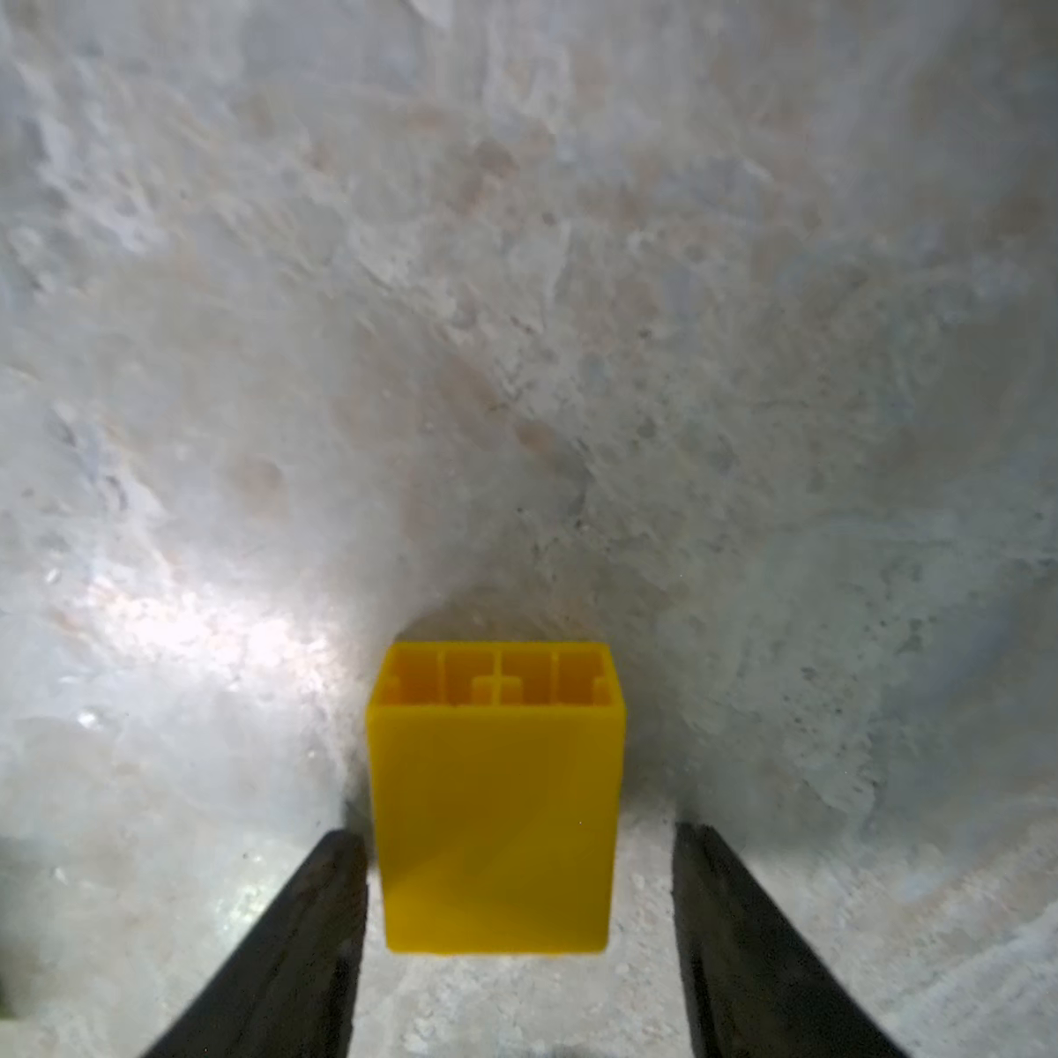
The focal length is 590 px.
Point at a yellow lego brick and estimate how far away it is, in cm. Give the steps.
Position in the image: (495, 721)
Opposite edges: (495, 643), (495, 952)
Span in the image = 952 - 643 = 309 px
Physical span ~ 4.3 cm
Depth = focal length * physical span / span in the image = 590 * 4.3 / 309 = 8.2 cm
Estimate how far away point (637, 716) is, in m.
0.09
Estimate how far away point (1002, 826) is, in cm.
9.9
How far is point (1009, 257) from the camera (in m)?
0.07
